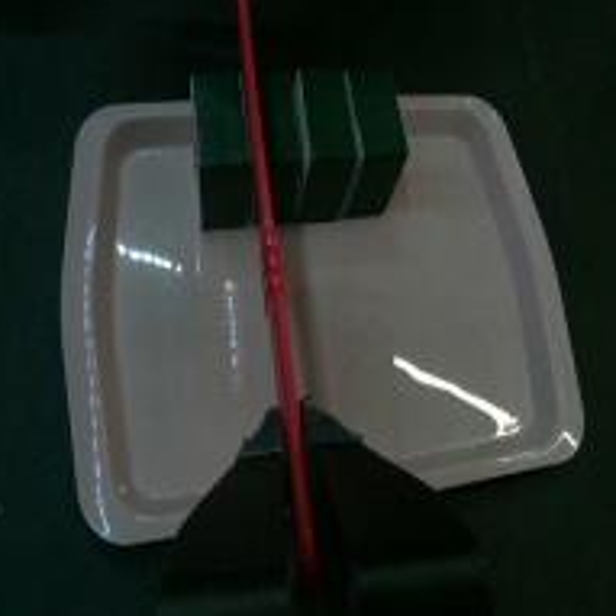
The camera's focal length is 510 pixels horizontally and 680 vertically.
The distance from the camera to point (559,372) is 0.254 meters.
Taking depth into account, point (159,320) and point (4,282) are 0.070 meters apart.
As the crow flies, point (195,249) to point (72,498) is 0.100 meters.
